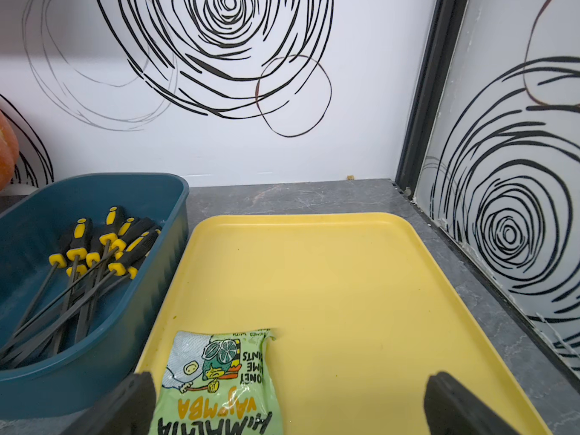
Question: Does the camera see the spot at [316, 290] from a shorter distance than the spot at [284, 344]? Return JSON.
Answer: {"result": false}

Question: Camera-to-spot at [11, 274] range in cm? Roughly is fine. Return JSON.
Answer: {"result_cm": 28}

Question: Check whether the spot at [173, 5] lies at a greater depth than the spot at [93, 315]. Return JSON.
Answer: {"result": true}

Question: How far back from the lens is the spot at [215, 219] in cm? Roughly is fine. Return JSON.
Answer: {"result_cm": 37}

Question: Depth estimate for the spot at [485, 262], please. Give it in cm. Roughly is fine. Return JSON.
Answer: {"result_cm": 38}

